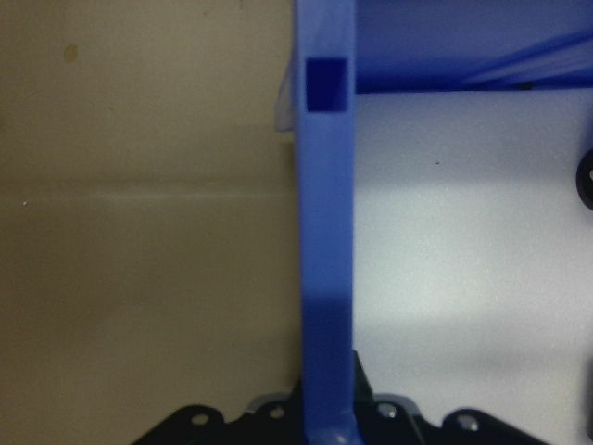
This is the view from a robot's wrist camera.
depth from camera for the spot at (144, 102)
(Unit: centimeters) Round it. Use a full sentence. From the lens, the spot at (144, 102) is about 24 cm away.
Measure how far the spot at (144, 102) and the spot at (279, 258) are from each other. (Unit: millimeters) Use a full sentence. In the real scene, the spot at (144, 102) and the spot at (279, 258) are separated by 118 mm, point to point.
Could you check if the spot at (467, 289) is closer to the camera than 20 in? Yes
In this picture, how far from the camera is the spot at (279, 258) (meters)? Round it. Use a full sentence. In camera coordinates, the spot at (279, 258) has a depth of 0.26 m.
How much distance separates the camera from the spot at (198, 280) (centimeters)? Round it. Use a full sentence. The spot at (198, 280) sits 26 cm from the camera.
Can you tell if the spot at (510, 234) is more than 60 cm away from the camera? No
